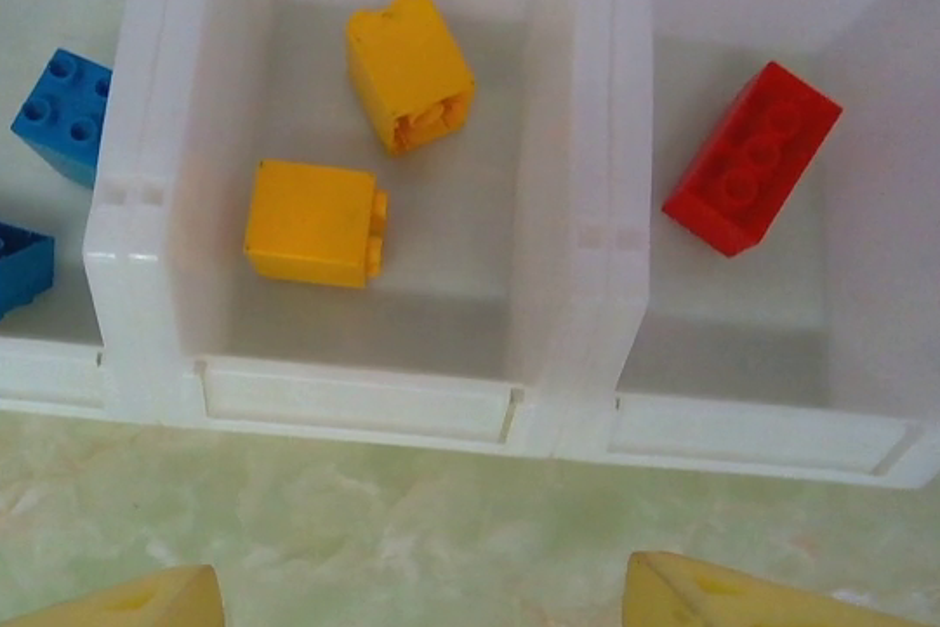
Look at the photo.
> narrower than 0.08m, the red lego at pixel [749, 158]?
yes
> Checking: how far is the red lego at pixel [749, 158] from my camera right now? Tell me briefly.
The red lego at pixel [749, 158] sits 9.4in from the camera.
